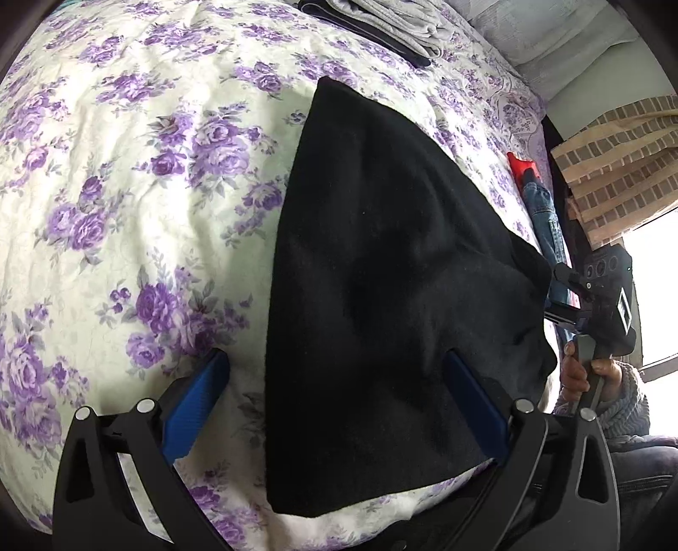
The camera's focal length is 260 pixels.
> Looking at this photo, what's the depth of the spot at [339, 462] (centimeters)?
8.7 cm.
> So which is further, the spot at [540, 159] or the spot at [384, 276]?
The spot at [540, 159].
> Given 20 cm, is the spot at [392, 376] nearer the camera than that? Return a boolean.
True
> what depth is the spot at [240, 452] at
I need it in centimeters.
8.6 cm.
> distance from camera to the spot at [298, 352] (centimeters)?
9.6 cm.
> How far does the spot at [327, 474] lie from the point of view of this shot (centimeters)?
8.3 cm.
